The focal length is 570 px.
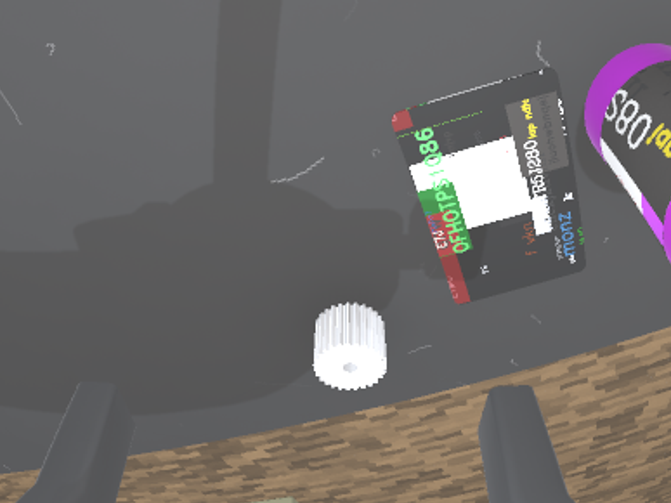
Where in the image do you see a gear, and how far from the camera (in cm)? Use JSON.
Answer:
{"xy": [349, 347], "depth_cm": 20.7}

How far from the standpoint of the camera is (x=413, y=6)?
15.1cm

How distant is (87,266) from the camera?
212 millimetres

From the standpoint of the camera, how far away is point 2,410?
0.281 m

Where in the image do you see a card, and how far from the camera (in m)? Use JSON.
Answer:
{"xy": [496, 184], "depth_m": 0.186}

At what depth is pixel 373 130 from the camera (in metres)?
0.176

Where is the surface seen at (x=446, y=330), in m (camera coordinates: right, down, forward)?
(0.046, 0.032, 0.231)

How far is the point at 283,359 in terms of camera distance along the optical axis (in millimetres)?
244

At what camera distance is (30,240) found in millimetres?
204

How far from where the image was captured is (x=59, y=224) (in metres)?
0.200

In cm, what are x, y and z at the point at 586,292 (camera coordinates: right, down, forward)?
(10.2, 1.6, 21.7)

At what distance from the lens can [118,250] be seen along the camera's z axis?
0.207 metres
